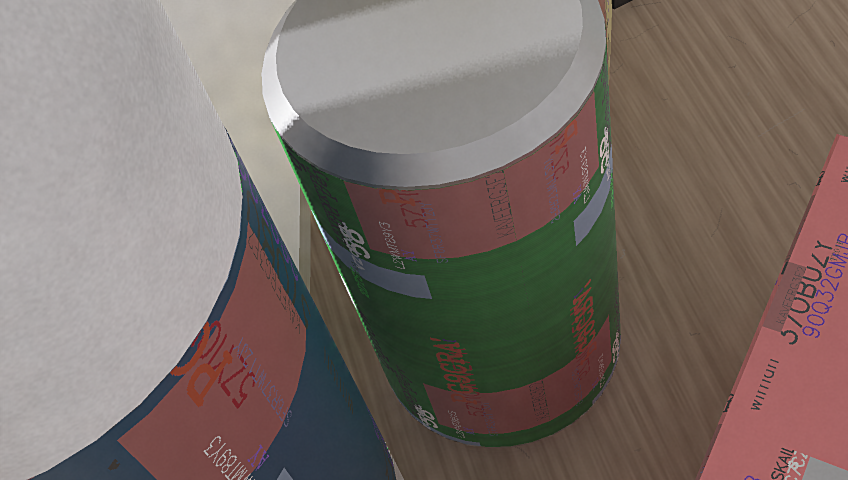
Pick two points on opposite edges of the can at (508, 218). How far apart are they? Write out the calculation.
Real size ≈ 6.3 cm
Opposite edges: (319, 228), (614, 213)
Apparent size = √((614 - 319)² + (228 - 213)²) = 295 px
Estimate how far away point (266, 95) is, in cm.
20.0
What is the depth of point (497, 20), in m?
0.196
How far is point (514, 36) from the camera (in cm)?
19.3
